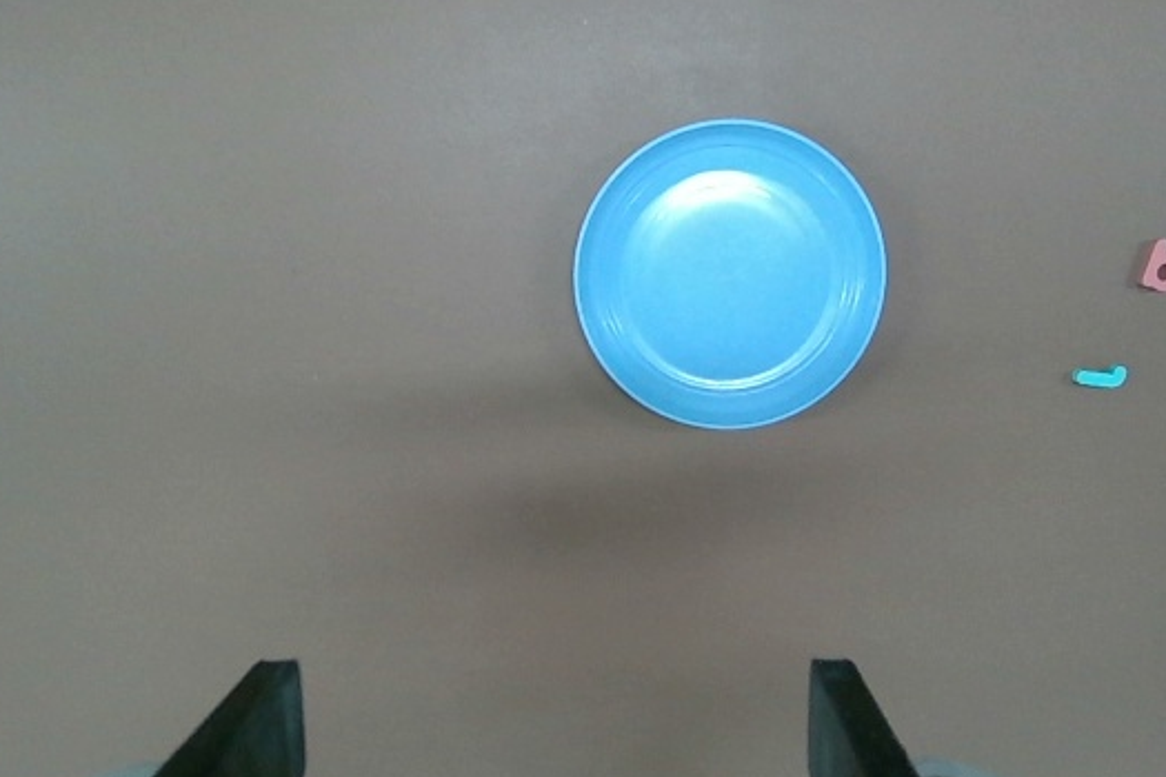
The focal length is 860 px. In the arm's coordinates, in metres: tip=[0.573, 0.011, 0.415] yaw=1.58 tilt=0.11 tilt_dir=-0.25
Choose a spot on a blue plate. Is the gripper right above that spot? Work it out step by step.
Blue plate: pixel (731, 260)
Where the gripper would land: (615, 327)
Error right in the picture ≈ 0.076 m
Error up in the picture ≈ 0.041 m
Picture right, in the arm's axes = (cos(yaw), sin(yaw)) = (cos(1.58), sin(1.58)) = (-0.009, 1.000)
Picture up, in the arm's axes = (-sin(yaw), cos(yaw)) = (-1.000, -0.009)
Move = error right * picture right + error up * picture up = 0.076 * (-0.009, 1.000) + 0.041 * (-1.000, -0.009) = (-0.042, 0.076) m
New position = tip + move = (0.573, 0.011) + (-0.042, 0.076) = (0.531, 0.087) m
Distance to move = sqrt((-0.042)^2 + 0.076^2) = 0.087 m
Lined up (within 0.02 m)? 0.087 >= 0.02, so no
